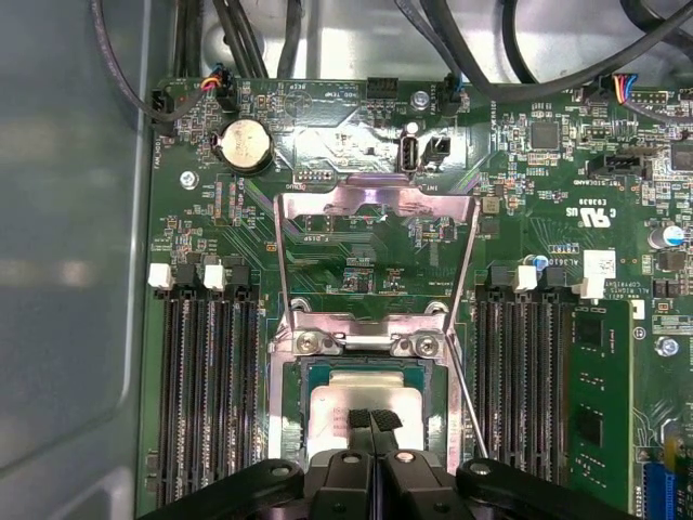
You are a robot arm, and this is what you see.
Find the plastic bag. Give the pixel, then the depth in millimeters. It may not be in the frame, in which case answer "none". none
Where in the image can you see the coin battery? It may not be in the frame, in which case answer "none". (x=244, y=144)
